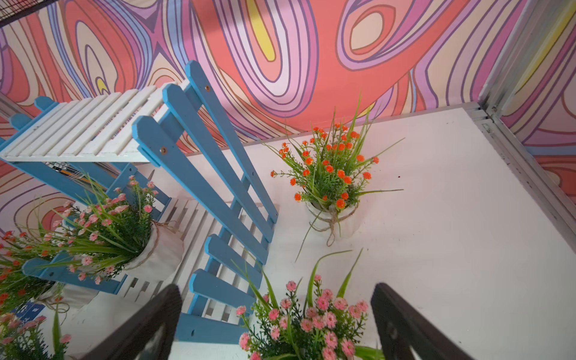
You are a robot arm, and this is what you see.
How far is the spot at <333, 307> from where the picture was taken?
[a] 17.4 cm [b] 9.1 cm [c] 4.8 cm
[a]
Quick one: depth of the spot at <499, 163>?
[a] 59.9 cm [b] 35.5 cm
[b]
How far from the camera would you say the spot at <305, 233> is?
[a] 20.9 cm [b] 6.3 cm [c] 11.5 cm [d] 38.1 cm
[d]
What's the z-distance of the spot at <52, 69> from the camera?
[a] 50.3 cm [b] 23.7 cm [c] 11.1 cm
[a]
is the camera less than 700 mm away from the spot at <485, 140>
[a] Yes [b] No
[a]
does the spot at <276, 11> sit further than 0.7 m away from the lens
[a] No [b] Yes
[a]
